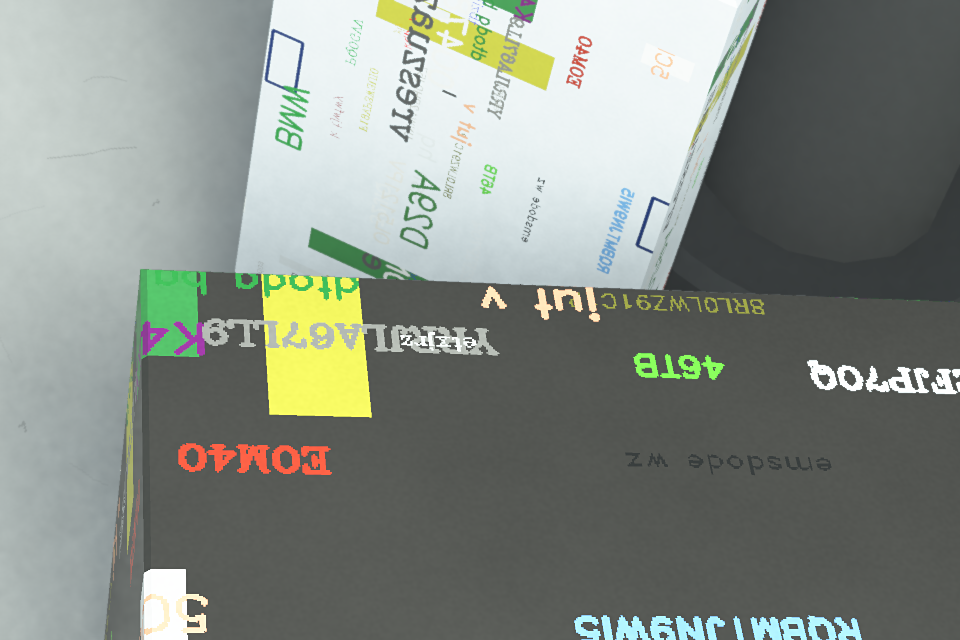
whats closer to the camera pixel 768,289 or pixel 540,218
Going with pixel 540,218.

Tell me if pixel 668,129 is farther away than pixel 193,395. Return a boolean.
True

Does pixel 30,511 fall at a range of less than 30 centimeters from the camera? Return a boolean.
False

Checking: how far is pixel 1,156 from my camera right now?
The camera is 58.1 centimeters from pixel 1,156.

